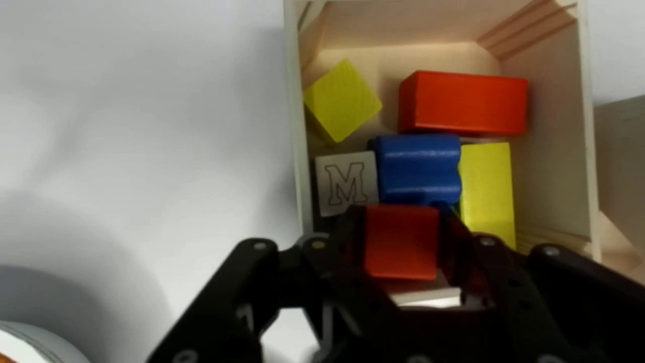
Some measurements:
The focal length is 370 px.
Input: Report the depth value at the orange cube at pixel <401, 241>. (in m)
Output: roughly 0.155 meters
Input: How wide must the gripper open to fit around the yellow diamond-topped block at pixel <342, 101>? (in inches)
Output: roughly 1.4 inches
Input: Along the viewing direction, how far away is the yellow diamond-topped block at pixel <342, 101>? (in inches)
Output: roughly 7.5 inches
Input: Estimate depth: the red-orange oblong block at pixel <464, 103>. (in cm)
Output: roughly 19.0 centimeters
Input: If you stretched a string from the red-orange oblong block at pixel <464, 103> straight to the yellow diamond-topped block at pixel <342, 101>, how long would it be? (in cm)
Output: roughly 6.3 centimeters
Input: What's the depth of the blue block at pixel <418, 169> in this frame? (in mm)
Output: roughly 186 millimeters
